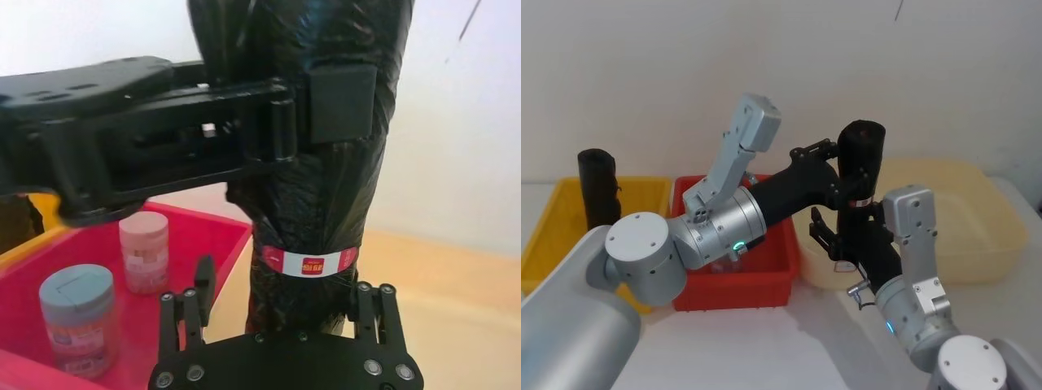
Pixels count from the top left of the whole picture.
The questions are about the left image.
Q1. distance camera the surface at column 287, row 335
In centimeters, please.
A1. 9.8 centimeters

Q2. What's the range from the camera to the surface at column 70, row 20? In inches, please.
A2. 17.6 inches

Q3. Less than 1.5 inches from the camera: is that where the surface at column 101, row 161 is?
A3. no

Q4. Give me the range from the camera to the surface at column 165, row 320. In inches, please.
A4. 4.7 inches

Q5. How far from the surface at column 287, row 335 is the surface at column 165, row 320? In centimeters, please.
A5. 4.9 centimeters

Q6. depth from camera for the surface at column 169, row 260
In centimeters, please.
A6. 40.8 centimeters

